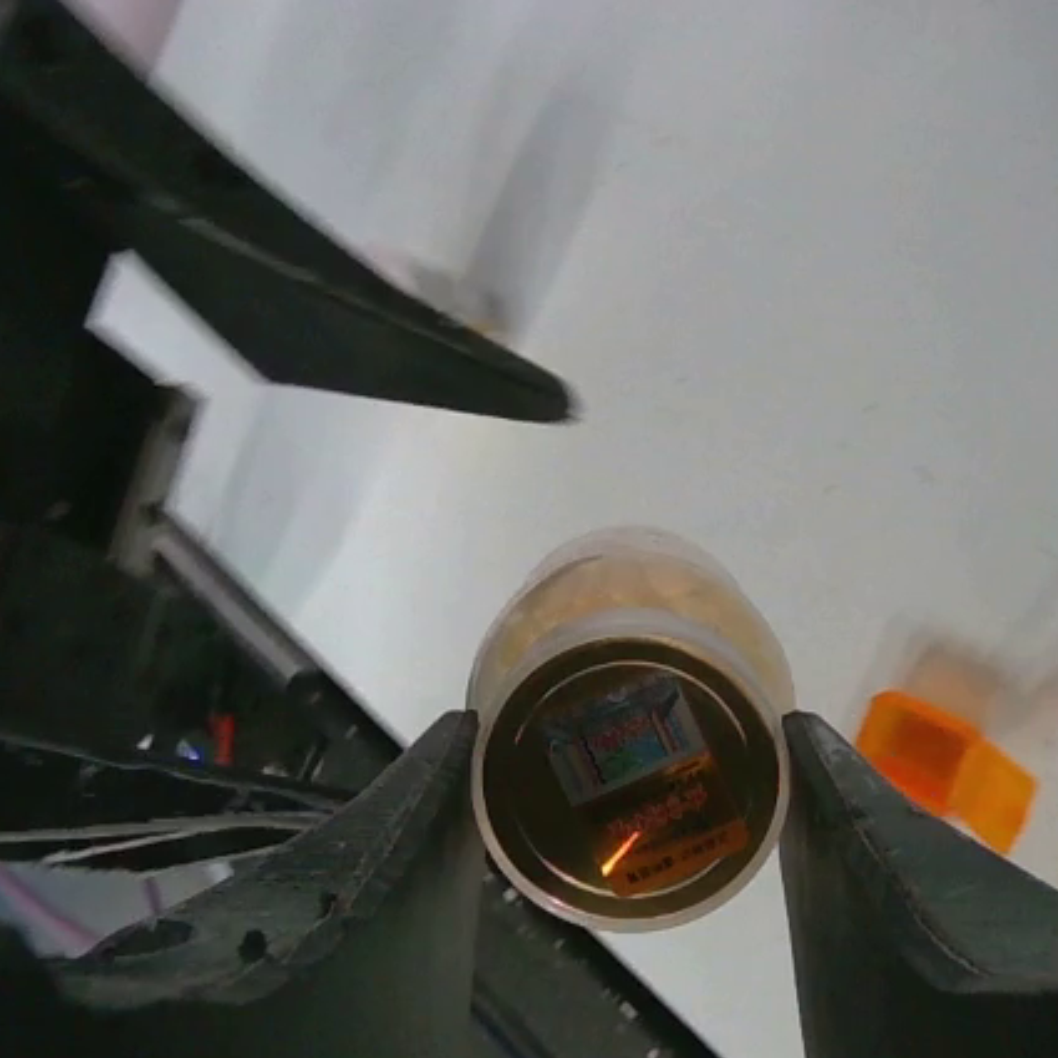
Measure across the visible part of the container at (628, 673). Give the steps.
Actual size ≈ 3.7 cm
Opposite edges: (481, 729), (777, 729)
Size in pixels = 777 − 481 = 296 px
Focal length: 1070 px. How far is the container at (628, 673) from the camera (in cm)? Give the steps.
Distance from the camera = focal length × actual size ÷ size in pixels = 1070 × 3.7 ÷ 296 = 13.4 cm
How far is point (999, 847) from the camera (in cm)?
37.1
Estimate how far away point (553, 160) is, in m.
0.496
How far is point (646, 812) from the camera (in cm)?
13.3
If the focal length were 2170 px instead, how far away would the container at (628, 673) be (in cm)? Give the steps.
Distance from the camera = focal length × actual size ÷ size in pixels = 2170 × 3.7 ÷ 296 = 27.1 cm
